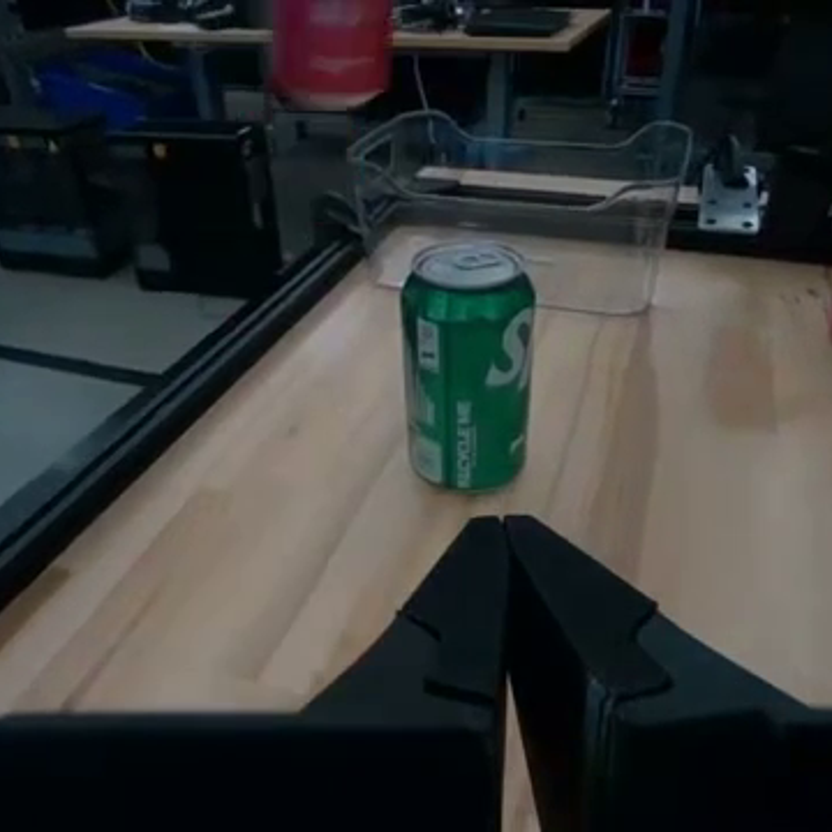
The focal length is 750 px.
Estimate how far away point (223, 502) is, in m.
0.405
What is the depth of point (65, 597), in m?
0.352
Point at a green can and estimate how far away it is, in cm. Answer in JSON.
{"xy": [470, 290], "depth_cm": 33.6}
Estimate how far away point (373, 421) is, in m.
0.464
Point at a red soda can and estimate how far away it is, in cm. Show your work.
Position in the image: (315, 65)
Endpoints: (273, 54), (389, 54)
Span in the image = 389 - 273 = 116 px
Physical span ~ 5.7 cm
Distance from the camera = focal length * physical span / span in the image = 750 * 5.7 / 116 = 36.9 cm
